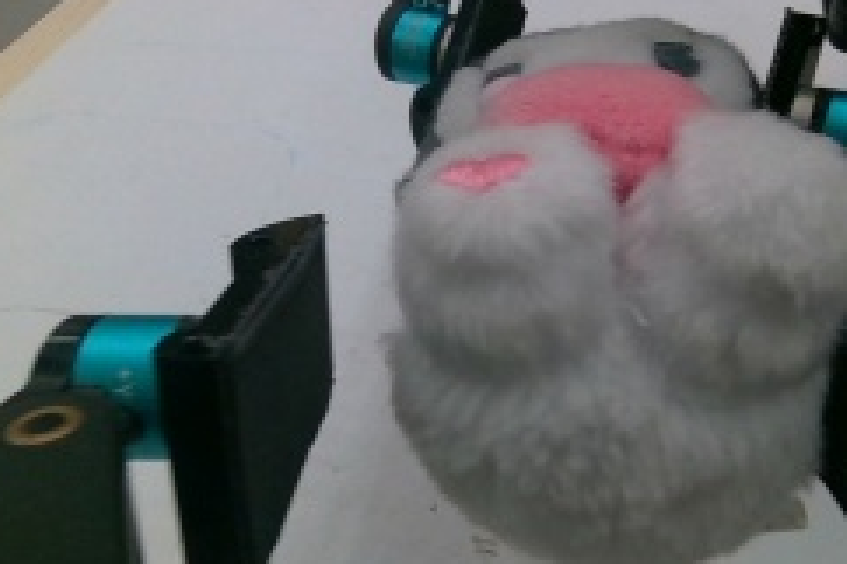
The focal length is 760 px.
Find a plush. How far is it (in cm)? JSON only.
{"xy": [635, 225], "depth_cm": 7.3}
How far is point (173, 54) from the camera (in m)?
0.46
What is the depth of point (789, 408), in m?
0.08
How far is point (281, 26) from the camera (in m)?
0.48
